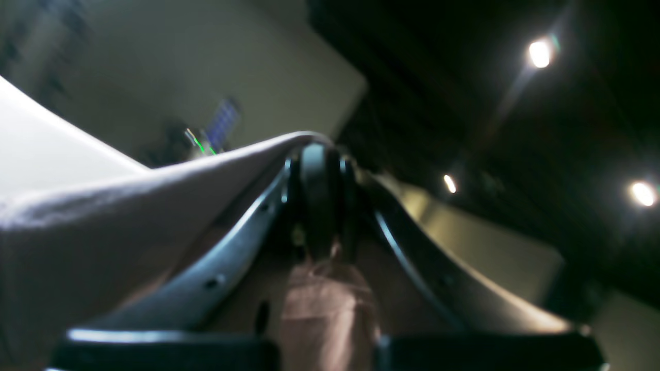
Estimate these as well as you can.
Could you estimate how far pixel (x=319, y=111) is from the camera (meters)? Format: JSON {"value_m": 3.53}
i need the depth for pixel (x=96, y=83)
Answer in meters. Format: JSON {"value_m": 2.65}
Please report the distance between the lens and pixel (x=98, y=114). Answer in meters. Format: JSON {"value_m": 2.69}
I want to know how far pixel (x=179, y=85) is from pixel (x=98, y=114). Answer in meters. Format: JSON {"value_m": 0.79}
